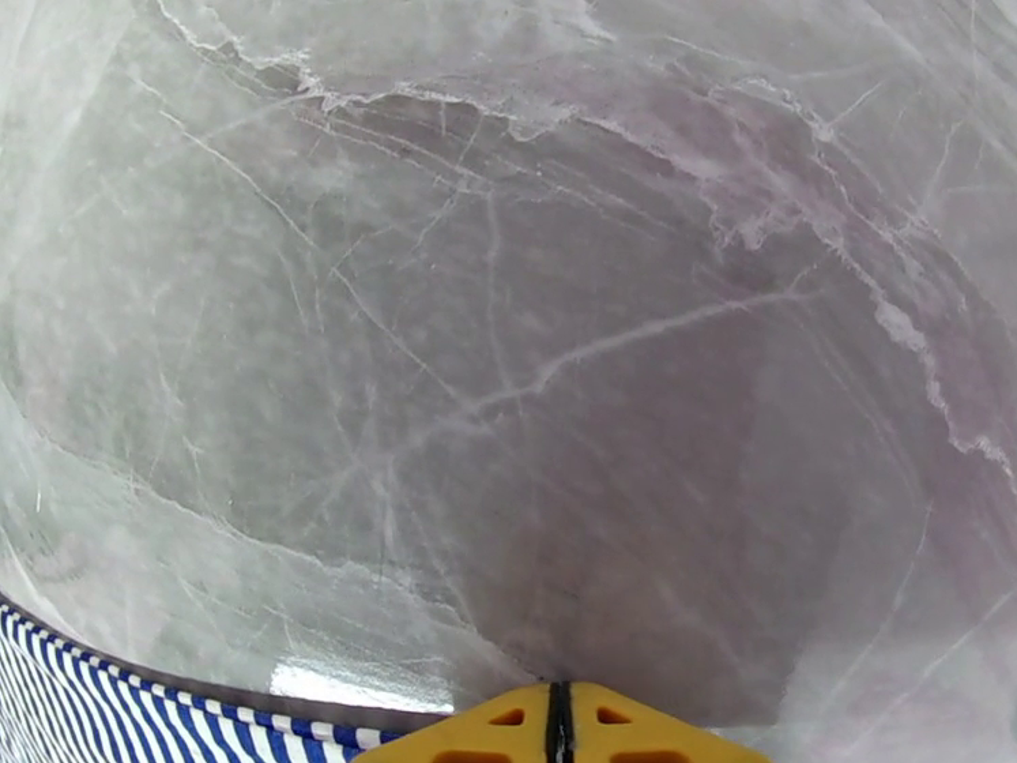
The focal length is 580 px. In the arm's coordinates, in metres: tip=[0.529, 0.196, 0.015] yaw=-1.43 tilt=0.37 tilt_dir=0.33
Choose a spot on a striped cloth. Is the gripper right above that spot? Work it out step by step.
Striped cloth: pixel (132, 737)
Going straight down, the gripper lands at: (571, 698)
Gap right in the image ≈ -0.126 m
Gap up in the image ≈ -0.044 m
Image right, in the arm's axes = (cos(yaw), sin(yaw)) = (cos(-1.43), sin(-1.43)) = (0.140, -0.990)
Image up, in the arm's axes = (-sin(yaw), cos(yaw)) = (0.990, 0.140)
Move = gap right × image right + gap up × image up = -0.126 × (0.140, -0.990) + (-0.044) × (0.990, 0.140) = (-0.061, 0.119) m
Target = tip + move = (0.529, 0.196) + (-0.061, 0.119) = (0.468, 0.315) m
Length of the move = √((-0.061)² + 0.119²) = 0.134 m
Lined up (within 0.02 m)? 0.134 ≥ 0.02, so no
